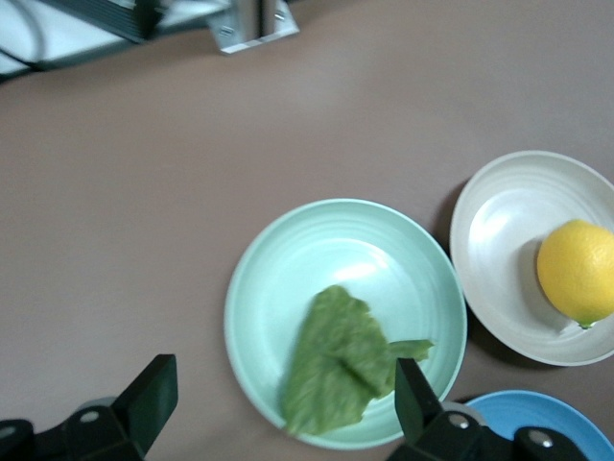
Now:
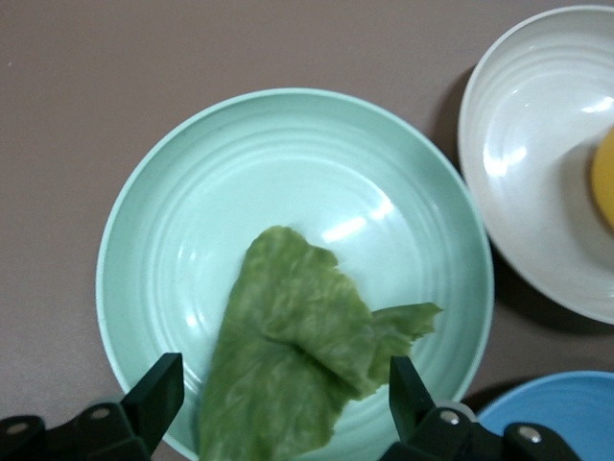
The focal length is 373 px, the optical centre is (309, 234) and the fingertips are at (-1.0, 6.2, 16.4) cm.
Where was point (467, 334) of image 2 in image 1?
[448, 361]
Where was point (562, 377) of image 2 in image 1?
[506, 393]
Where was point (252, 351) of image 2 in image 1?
[316, 362]
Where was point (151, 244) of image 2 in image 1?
[257, 291]
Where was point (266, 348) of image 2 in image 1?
[324, 361]
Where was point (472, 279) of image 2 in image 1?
[454, 326]
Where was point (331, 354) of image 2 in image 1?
[363, 368]
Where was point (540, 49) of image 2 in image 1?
[511, 173]
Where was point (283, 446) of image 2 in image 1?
[334, 421]
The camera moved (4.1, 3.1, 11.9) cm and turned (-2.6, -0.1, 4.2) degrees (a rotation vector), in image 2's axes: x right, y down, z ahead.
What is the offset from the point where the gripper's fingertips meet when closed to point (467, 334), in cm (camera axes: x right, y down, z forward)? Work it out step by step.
Match in image 1: (448, 361)
Lens distortion: small, but the point shifts too little to triangulate reliably
Depth: about 19.4 cm
Right of the camera = (x - centre x) * depth / focal length = (467 - 309) * 19.4 / 373 = 8.2 cm
Down from the camera = (y - centre y) * depth / focal length = (334 - 234) * 19.4 / 373 = 5.2 cm
Offset = (right, down, depth) - fingertips = (8.2, 5.2, 19.4) - (-1.0, 6.2, 16.4) = (9.2, -1.0, 3.0) cm
Between the fingers? no
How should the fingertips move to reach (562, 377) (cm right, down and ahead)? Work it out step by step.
Match in image 1: (506, 393)
Lens distortion: small
With the camera's turn undone = (506, 393) rotated by (2.6, 0.1, -4.2) degrees = (514, 359)
Shift in x = 514 - 562 = -48 px
Pixels from centre = 514 - 309 = 205 px
Depth = (focal length * move right - pixels from centre * move ahead) / shift = (373 * 4.1 - 205 * 11.9) / (-48) = (1529.3 - 2439.5) / (-48) = -910.2 / (-48) = 19.0 cm
Right of the camera: about 13.0 cm
Down from the camera: about 7.4 cm
Offset = (right, down, depth) - fingertips = (13.0, 7.4, 19.0) - (-1.0, 6.2, 16.4) = (14.0, 1.2, 2.6) cm
Between the fingers? no
